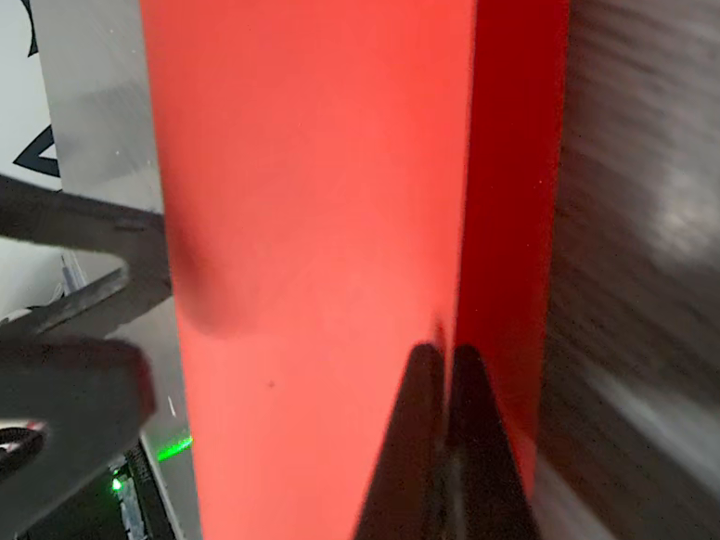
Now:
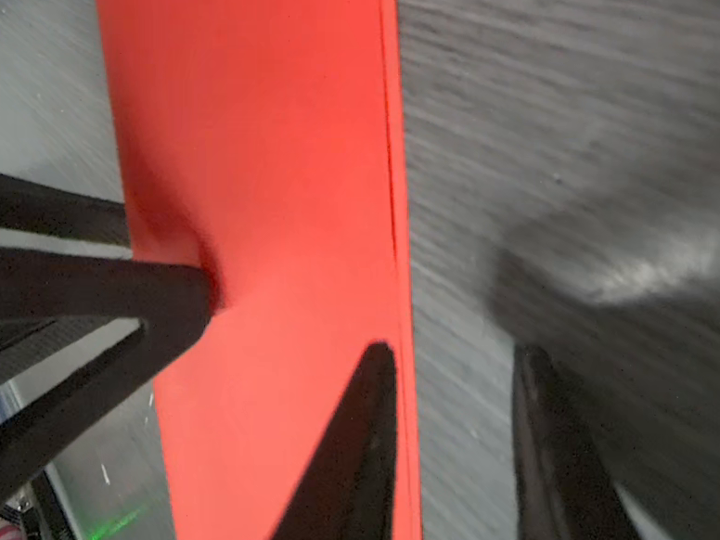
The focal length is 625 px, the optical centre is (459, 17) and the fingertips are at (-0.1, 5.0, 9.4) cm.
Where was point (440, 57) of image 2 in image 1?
[632, 80]
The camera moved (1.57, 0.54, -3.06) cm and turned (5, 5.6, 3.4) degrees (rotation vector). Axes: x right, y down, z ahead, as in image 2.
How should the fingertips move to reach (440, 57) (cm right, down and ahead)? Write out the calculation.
In image 1: (632, 80)
Lens distortion: small
Without the rotation = (632, 80) rotated by (-5, -5.6, -3.4) degrees = (574, 125)
Disparity in x = 574 - 440 = 134 px
Pixels from centre = 574 - 459 = 115 px
Depth = (focal length × move right - pixels from centre × move ahead) / disparity = (625 × 1.57 - 115 × (-3.06)) / 134 = (981.25 - (-351.9)) / 134 = 1333.15 / 134 = 9.9 cm
Right of the camera = (x - centre x) × depth / focal length = (440 - 459) × 9.9 / 625 = -0.3 cm
Down from the camera = (y - centre y) × depth / focal length = (57 - 17) × 9.9 / 625 = 0.6 cm
Offset = (right, down, depth) - fingertips = (-0.3, 0.6, 9.9) - (-0.1, 5.0, 9.4) = (-0.2, -4.4, 0.5) cm
Would the fingertips close on that exact spot? no
